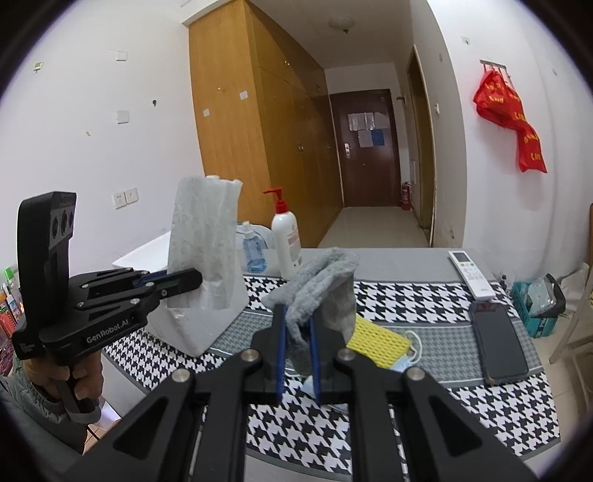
[request] From where the camera stands, is the spot at pixel <353, 193> or the spot at pixel <447, 239> closer?
[reply] spot at pixel <447, 239>
[request] From where the camera stands, is the spot at pixel <354, 367> or the spot at pixel <317, 323> closer?
[reply] spot at pixel <354, 367>
[request] From where the camera stands, is the spot at pixel <449, 148> or the spot at pixel <338, 200> closer?
[reply] spot at pixel <449, 148>
[request] What's the distance to the spot at pixel <408, 177> from the camera position in meters? Number only.
[reply] 3.3
[request] How far is the spot at pixel <408, 177> away from the spot at pixel <338, 200> in meters? Number only.
[reply] 1.3
[request] What is the distance between the spot at pixel <354, 367> and the spot at pixel <447, 239>, measured point to point in meters? Number only.
[reply] 1.8
